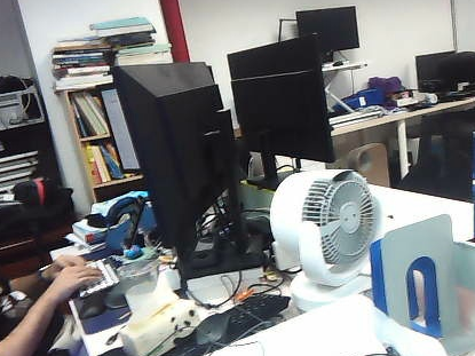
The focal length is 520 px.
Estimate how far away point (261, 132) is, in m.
1.77
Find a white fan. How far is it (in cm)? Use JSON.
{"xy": [324, 211], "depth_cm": 101.6}
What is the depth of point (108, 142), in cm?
285.9
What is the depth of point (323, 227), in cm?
100.7
